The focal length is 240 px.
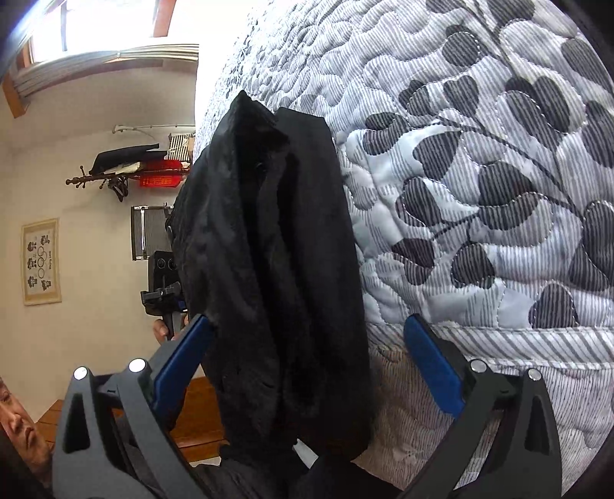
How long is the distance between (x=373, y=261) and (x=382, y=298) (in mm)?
22

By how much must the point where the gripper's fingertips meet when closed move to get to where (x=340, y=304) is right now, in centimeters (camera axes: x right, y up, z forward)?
(1.7, 0.7, -0.2)

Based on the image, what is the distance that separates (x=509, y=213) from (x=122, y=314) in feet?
8.65

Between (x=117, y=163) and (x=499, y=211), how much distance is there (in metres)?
2.46

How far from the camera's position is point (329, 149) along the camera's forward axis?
130 millimetres

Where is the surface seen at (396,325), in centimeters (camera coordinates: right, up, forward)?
(5.0, -4.2, 12.4)

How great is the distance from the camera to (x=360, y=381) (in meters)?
0.13

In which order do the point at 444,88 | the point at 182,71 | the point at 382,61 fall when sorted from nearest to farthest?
the point at 444,88, the point at 382,61, the point at 182,71

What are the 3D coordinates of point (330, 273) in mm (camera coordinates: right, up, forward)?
(12, -12, 127)

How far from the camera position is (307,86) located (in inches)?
5.94

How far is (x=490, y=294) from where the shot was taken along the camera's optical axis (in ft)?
0.25

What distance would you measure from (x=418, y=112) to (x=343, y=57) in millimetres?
68

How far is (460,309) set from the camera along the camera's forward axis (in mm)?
88

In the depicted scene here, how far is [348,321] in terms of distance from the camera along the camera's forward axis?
0.417 feet

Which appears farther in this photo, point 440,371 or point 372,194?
point 372,194

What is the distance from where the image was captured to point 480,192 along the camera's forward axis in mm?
69

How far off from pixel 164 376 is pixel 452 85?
156 mm

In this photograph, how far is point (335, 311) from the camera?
12.7 centimetres

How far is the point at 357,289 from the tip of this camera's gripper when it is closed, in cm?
3.1

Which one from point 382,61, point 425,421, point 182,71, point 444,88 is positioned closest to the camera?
point 444,88

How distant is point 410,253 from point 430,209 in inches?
1.01

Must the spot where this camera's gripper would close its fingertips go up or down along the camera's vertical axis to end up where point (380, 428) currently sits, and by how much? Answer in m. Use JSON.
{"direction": "down", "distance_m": 0.103}

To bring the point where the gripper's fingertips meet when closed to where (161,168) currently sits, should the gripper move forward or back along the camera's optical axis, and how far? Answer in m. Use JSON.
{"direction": "forward", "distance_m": 1.753}

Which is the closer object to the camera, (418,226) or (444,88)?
(444,88)

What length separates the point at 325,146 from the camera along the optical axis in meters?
0.13

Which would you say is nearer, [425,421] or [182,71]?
[425,421]

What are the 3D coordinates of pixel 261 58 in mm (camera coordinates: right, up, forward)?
(-59, 244, 218)
